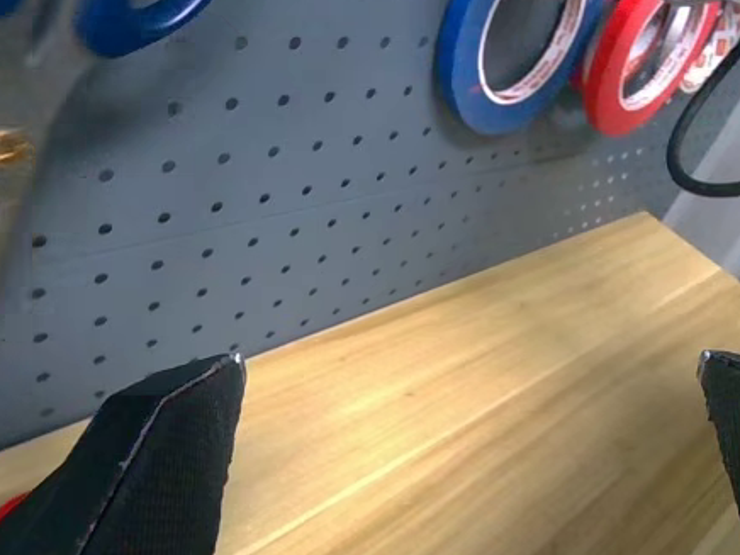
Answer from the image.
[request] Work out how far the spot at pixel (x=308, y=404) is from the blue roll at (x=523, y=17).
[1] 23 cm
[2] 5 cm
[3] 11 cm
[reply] 1
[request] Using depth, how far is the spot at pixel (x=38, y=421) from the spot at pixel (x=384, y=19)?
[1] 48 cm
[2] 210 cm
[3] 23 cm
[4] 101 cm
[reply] 3
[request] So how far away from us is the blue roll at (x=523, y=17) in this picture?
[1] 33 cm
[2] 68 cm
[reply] 1
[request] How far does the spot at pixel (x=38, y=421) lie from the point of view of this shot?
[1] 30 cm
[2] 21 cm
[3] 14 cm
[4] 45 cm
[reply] 1
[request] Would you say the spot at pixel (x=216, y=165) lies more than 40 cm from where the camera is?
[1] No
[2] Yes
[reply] 1
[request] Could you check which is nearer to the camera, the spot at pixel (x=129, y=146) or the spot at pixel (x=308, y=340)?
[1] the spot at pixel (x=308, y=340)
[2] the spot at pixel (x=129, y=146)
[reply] 2
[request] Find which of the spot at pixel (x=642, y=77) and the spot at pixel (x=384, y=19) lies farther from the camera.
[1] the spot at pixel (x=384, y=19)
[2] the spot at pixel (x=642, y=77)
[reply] 2
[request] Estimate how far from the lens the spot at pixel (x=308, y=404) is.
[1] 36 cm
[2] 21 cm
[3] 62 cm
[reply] 1
